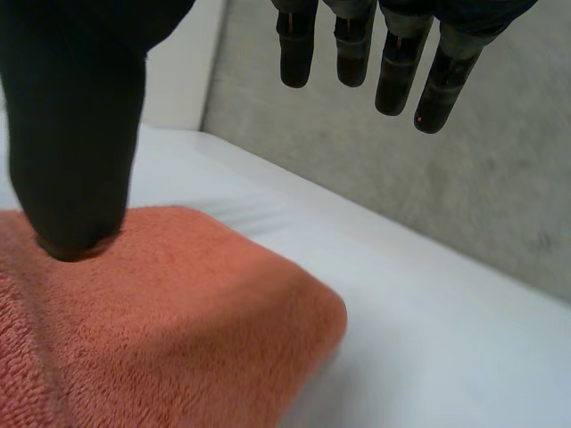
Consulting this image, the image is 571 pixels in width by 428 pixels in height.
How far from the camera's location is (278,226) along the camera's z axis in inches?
18.19

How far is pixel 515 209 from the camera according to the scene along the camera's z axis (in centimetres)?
53.5

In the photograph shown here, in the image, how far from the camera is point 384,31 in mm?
620

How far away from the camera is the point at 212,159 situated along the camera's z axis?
0.692 metres

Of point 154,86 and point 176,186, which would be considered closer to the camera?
point 176,186

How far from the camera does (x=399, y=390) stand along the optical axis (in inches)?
9.77

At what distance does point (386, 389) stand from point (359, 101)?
0.542 m

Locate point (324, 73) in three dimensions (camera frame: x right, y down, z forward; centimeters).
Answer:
(8.4, -27.6, 70.3)

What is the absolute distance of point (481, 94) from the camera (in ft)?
1.785

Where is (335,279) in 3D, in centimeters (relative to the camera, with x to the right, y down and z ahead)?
(5.7, 7.2, 37.3)

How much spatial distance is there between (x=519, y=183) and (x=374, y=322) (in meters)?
0.375

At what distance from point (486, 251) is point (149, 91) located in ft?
2.420

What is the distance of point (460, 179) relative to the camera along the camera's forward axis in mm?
576

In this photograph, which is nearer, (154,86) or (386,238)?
(386,238)

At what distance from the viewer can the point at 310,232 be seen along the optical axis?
47.4 centimetres

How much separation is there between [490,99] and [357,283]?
0.382 metres

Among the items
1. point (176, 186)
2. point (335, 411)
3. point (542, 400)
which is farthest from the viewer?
point (176, 186)

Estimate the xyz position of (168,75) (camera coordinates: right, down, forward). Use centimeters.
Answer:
(-25.8, -30.8, 79.2)

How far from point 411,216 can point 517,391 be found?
0.378m

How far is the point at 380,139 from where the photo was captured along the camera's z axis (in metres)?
0.650

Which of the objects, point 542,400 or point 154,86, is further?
point 154,86

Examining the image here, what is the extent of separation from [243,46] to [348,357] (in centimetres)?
75.9

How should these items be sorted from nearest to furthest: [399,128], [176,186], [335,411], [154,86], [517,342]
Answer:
[335,411] → [517,342] → [176,186] → [399,128] → [154,86]
